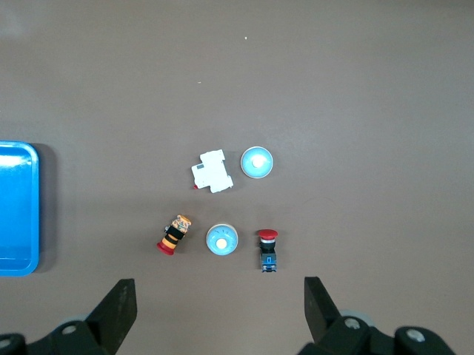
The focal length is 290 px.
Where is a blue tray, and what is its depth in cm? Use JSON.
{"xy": [18, 157], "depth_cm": 57.0}
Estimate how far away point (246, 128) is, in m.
0.577
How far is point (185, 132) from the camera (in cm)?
57.6
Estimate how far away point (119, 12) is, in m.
0.562
